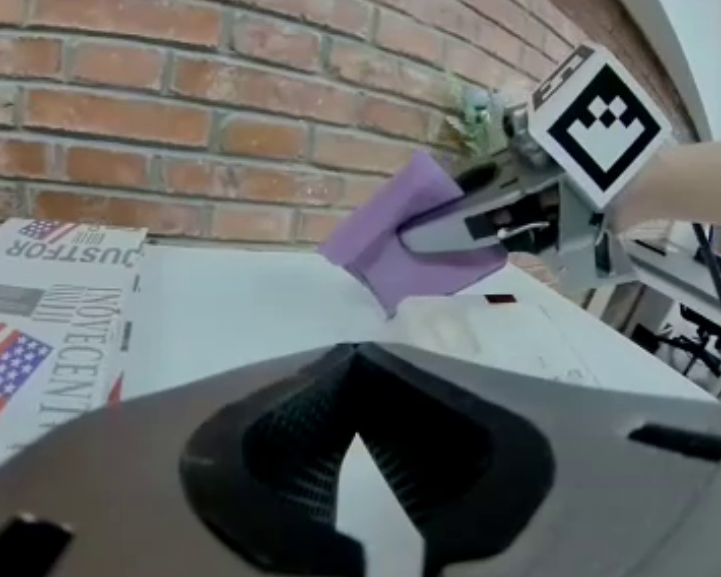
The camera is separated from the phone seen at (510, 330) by 26 centimeters.
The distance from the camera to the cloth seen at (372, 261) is 26 centimeters.
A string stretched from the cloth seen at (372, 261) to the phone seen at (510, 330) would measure 14 centimeters.
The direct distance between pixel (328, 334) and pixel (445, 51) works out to 43 centimeters.
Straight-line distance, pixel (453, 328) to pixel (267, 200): 28 centimeters.
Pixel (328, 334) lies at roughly 31 centimeters from the camera.
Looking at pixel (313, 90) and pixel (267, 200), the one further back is pixel (267, 200).
